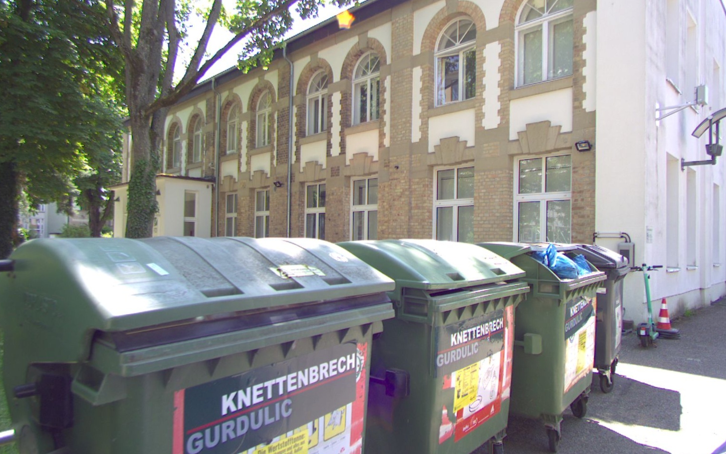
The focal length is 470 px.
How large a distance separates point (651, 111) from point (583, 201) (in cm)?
184

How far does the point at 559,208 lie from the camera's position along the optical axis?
33.7ft

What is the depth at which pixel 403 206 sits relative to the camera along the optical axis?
12033 millimetres

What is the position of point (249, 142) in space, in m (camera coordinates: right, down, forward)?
(-4.19, -2.98, 17.14)

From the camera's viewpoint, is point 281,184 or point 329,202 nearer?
point 329,202

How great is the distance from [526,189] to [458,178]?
64.3 inches

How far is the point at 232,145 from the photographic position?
18913 millimetres

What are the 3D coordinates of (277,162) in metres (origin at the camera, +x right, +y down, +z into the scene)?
(-2.87, -2.08, 15.70)

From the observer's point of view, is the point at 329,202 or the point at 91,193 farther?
the point at 91,193

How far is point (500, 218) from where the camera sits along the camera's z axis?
34.0ft

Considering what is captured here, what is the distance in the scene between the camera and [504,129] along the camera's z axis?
10380mm

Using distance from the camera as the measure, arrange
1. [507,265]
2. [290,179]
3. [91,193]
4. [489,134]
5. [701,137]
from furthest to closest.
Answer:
[91,193] > [290,179] > [701,137] > [489,134] > [507,265]

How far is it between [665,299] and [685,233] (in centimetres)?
200

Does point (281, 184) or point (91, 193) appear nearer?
point (281, 184)

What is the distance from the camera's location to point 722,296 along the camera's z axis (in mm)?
14401

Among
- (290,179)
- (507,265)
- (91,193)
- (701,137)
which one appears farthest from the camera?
(91,193)

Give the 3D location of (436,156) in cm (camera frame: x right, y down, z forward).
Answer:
(177, -164, 1153)

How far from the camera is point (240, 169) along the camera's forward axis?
17.5 metres

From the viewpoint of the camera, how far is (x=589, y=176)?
361 inches

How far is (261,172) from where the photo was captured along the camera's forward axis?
1646cm

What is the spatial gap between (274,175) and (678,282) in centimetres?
1159

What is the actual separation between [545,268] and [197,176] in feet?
61.6

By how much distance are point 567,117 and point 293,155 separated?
337 inches
